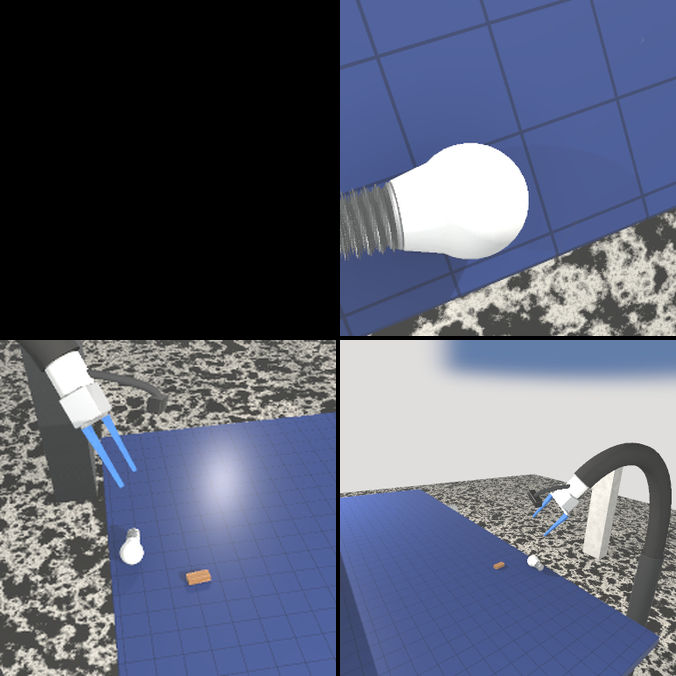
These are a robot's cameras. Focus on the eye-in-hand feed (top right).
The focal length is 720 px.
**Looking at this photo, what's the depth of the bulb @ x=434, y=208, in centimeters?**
Maybe 25.3 cm.

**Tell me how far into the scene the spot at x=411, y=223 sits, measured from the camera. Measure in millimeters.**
253 mm.

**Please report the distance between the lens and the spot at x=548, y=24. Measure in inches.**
The spot at x=548, y=24 sits about 11.6 in away.

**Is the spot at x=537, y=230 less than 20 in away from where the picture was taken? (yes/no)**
yes

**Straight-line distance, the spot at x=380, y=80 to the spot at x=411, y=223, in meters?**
My estimate is 0.061 m.

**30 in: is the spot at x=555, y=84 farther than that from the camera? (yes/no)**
no

